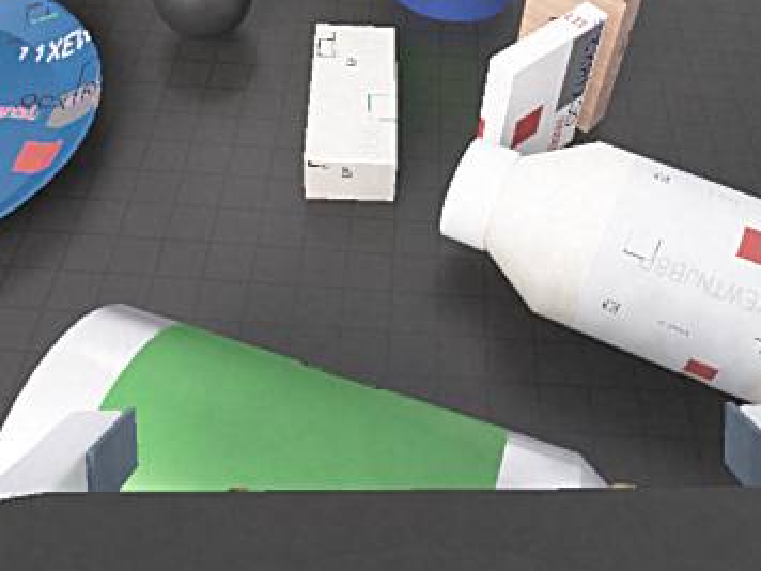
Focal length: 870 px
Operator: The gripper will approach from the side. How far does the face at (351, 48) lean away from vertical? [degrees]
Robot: 90
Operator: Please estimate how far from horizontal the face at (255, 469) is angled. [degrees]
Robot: 8
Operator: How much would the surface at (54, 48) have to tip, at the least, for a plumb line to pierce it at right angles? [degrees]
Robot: 35
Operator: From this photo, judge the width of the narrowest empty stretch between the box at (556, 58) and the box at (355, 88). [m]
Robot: 0.025
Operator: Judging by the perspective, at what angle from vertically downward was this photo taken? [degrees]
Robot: 36
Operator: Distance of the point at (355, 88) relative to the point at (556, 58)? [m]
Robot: 0.069
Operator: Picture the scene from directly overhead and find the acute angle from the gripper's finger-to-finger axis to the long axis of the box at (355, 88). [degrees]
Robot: 89
